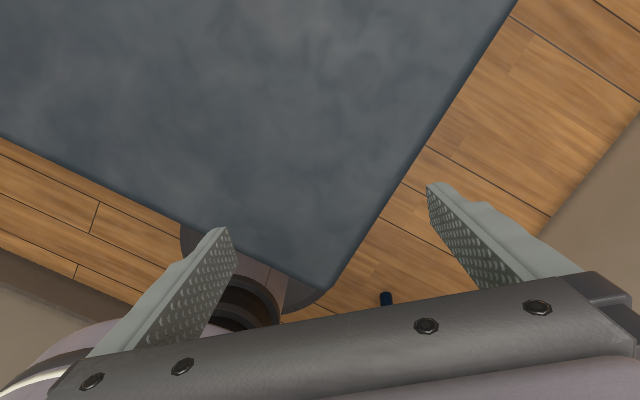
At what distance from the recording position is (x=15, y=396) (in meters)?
0.242

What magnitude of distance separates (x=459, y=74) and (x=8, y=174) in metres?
1.357

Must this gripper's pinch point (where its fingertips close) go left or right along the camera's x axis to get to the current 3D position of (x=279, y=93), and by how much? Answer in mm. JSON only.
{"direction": "left", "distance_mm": 33}

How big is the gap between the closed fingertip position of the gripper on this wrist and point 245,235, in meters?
0.107

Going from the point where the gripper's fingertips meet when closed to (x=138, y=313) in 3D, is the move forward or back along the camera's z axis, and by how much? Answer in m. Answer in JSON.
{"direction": "back", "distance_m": 0.070}

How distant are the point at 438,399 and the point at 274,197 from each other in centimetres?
21.9

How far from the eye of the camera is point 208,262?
0.156 metres

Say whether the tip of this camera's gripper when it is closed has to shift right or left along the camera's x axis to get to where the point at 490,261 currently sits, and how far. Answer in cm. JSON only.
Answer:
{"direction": "right", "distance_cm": 5.1}

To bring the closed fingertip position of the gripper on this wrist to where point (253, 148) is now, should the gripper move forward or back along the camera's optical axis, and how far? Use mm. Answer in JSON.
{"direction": "forward", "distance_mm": 62}

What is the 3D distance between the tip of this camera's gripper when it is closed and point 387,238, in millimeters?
933

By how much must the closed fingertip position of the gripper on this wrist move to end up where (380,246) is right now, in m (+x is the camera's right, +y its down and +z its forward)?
(0.195, 0.139, 0.910)

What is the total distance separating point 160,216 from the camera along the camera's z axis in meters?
1.081

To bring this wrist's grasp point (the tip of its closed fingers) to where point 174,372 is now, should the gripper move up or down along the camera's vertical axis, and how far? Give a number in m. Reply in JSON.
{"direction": "down", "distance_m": 0.021}

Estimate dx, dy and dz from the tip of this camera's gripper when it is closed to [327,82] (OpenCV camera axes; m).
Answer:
(0.001, -0.096, 0.046)

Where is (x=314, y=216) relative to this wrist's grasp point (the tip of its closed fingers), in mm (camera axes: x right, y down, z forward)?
(-9, -1, 78)

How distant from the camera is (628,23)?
873 mm

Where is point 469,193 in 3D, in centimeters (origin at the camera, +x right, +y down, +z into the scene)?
(46.4, -2.0, 103.0)

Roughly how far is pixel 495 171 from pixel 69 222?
1.373 metres

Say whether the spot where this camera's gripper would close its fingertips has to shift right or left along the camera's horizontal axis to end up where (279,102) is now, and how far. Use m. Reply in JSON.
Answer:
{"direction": "left", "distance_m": 0.033}

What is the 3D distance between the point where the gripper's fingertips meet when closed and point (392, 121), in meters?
0.100
